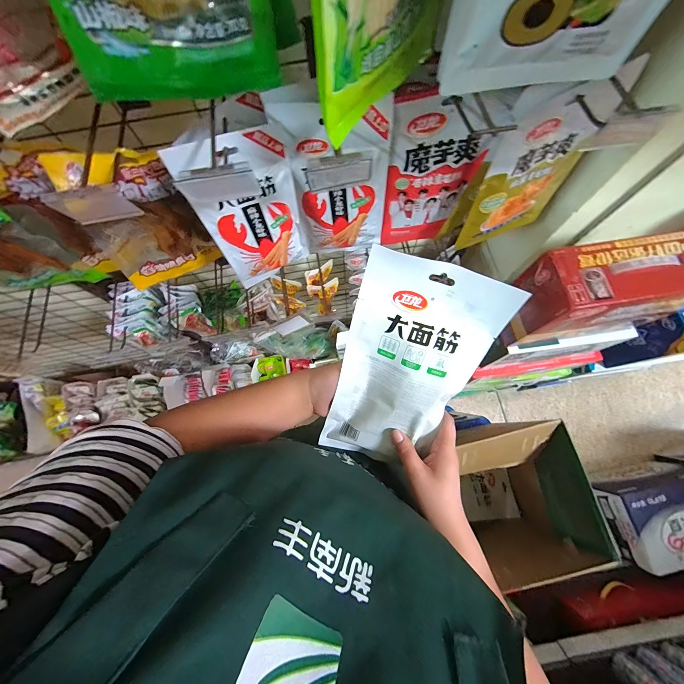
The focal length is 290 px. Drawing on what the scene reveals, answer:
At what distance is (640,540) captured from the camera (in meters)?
0.95

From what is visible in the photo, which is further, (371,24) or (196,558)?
(371,24)

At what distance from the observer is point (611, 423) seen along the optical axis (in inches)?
50.63

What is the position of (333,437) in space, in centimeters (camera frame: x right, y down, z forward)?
(-1.2, 12.4, 38.0)

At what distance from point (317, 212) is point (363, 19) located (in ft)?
0.80

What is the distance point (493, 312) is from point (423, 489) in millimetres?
200

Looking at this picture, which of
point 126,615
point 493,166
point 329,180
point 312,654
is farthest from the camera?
point 493,166

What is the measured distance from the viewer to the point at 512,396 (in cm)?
135.8

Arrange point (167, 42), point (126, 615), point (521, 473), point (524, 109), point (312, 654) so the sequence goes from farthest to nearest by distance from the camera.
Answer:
point (521, 473), point (524, 109), point (167, 42), point (312, 654), point (126, 615)

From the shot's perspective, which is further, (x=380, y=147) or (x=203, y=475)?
(x=380, y=147)

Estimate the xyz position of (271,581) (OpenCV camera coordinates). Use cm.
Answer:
(-4.2, 14.2, 17.3)

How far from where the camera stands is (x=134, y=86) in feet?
0.71

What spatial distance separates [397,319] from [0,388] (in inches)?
60.30

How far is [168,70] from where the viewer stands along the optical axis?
0.704 feet

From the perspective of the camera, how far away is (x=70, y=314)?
79.0 cm

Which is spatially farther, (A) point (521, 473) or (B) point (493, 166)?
(A) point (521, 473)

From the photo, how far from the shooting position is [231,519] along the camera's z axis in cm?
19.3

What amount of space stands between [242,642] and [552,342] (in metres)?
0.71

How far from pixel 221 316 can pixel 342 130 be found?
1.608 ft

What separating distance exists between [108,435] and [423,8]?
0.47m

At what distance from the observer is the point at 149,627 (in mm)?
138

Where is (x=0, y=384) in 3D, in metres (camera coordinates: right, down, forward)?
(-1.235, 0.152, 1.057)

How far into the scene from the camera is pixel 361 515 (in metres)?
0.23
